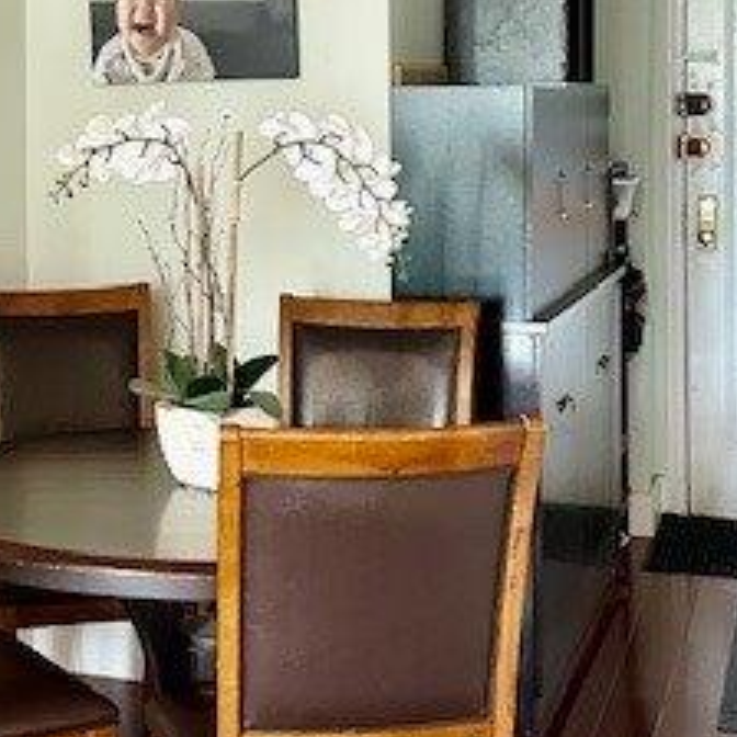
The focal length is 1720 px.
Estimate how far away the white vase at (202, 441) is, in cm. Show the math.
Edges: (153, 422), (277, 422)
Real size ≈ 20.6 cm
Size in the image = 277 − 153 = 124 px
Distance from the camera = focal length × real size / size in the image = 1720 × 20.6 / 124 = 285.7 cm
